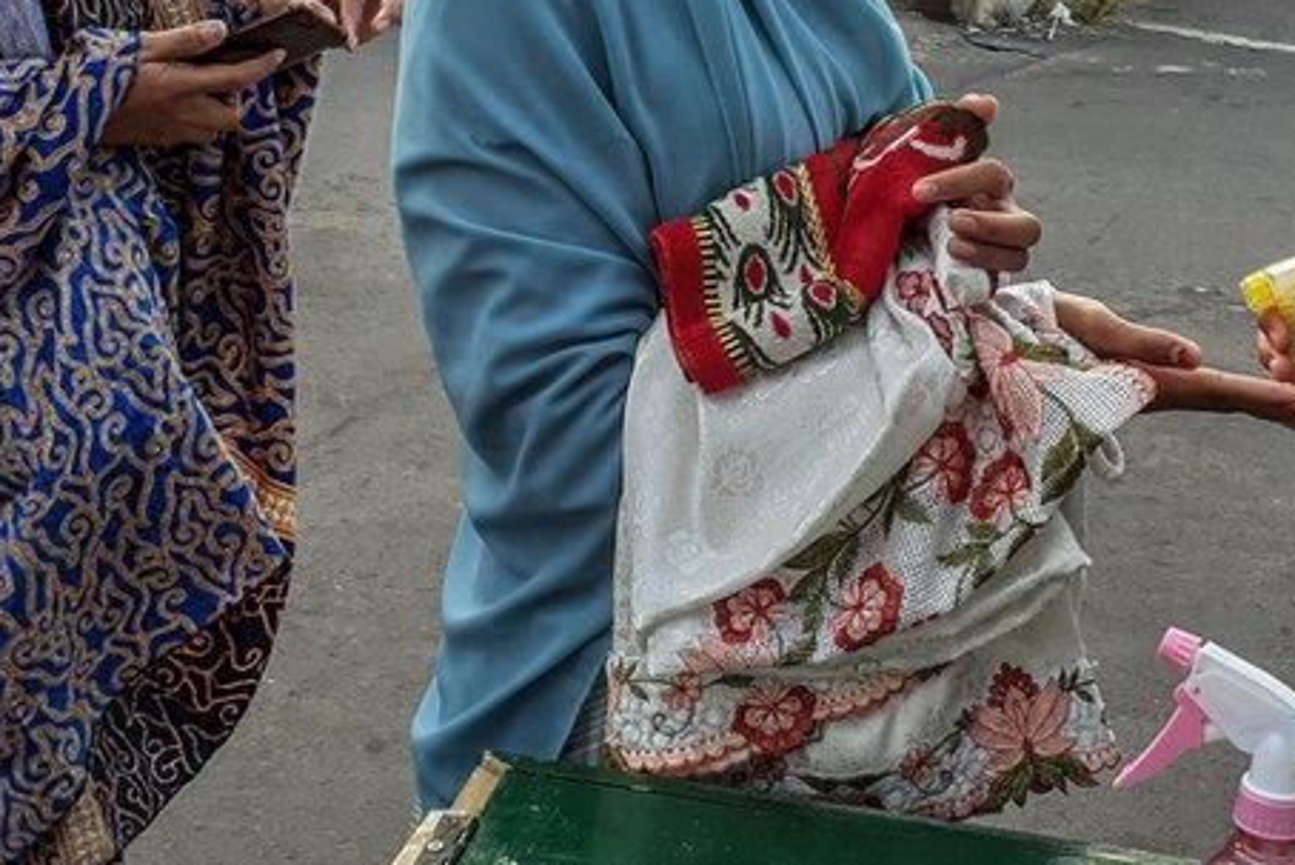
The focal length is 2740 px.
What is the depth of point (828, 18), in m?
1.589
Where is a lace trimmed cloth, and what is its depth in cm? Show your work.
Location: (857, 501)
Edges: (840, 147), (874, 803)
Size in the image = √((874 - 840)² + (803 - 147)²) = 657 px
Physical size ≈ 32.8 cm
Distance = focal length · physical size / size in the image = 2740 · 32.8 / 657 = 136.8 cm
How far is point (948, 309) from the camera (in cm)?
137.8
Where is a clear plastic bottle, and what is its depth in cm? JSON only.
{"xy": [1265, 826], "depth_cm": 110.8}
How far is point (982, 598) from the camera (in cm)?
135.4
